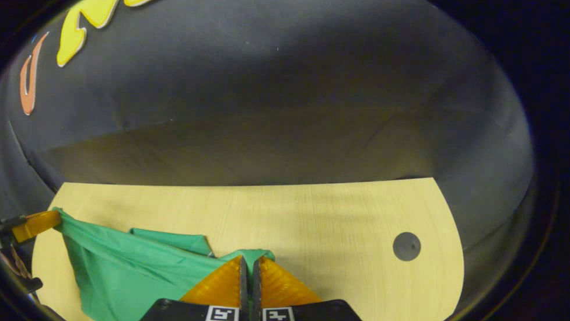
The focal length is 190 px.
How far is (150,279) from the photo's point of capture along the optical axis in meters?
0.155

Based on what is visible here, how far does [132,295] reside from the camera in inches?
4.94

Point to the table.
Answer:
(333, 230)

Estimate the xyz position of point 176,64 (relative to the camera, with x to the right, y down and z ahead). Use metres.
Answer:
(-0.092, -0.103, 0.128)

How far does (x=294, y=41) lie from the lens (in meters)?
0.121

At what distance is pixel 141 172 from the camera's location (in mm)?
265

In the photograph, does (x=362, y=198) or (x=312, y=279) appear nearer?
(x=312, y=279)

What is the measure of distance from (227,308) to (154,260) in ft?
0.716

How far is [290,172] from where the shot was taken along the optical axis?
11.01 inches

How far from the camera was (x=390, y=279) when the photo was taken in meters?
0.175

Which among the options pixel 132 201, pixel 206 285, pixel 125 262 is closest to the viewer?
pixel 206 285

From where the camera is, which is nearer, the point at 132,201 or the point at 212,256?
the point at 212,256

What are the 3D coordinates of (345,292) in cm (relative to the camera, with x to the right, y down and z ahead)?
(8.6, 18.0, 16.9)

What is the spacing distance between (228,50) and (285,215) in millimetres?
248

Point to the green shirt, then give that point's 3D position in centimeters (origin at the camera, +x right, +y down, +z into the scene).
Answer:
(129,271), at (-22.4, 18.6, 15.5)

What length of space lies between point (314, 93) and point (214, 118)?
0.105m

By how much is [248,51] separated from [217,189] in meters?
0.258

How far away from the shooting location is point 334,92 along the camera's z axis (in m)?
0.162

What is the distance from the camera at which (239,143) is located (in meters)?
0.219
